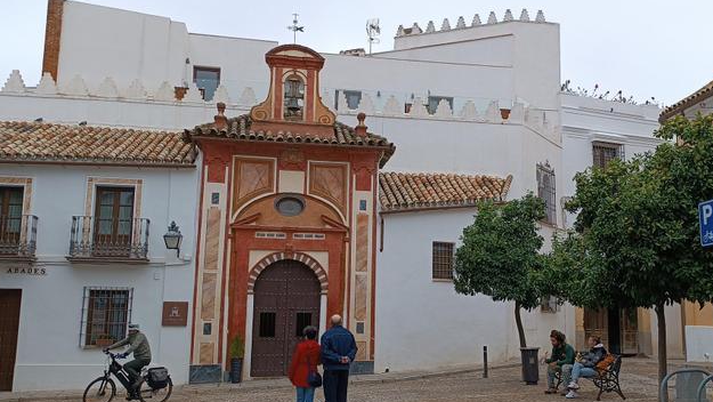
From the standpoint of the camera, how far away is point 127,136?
19.8 metres

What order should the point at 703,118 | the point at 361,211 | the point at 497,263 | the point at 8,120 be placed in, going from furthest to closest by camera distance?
1. the point at 8,120
2. the point at 361,211
3. the point at 497,263
4. the point at 703,118

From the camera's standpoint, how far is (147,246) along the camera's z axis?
1762 centimetres

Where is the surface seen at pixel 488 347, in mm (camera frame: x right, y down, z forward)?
(3776, 4180, 20021)

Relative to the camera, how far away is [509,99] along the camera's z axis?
28.3m

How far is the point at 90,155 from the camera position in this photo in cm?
1792

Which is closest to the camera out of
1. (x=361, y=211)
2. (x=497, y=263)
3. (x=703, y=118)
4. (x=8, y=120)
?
(x=703, y=118)

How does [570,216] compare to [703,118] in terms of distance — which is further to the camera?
[570,216]

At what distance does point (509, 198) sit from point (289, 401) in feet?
37.8

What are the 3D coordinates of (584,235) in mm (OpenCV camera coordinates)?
(3644, 555, 11117)

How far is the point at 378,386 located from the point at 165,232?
6.44 meters

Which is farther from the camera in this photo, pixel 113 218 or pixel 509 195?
pixel 509 195

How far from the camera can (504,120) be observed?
2364 centimetres

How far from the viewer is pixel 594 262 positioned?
1039 cm

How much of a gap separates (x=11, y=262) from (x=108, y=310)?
2.45 m

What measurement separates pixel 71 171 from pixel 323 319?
282 inches

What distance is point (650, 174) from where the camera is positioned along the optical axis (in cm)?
994

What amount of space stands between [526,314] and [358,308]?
636 centimetres

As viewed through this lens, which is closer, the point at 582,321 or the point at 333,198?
the point at 333,198

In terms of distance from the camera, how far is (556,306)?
23.3 metres

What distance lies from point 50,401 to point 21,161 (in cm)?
585

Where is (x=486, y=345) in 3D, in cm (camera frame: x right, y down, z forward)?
(369, 409, 1992)

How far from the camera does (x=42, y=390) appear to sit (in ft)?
55.8
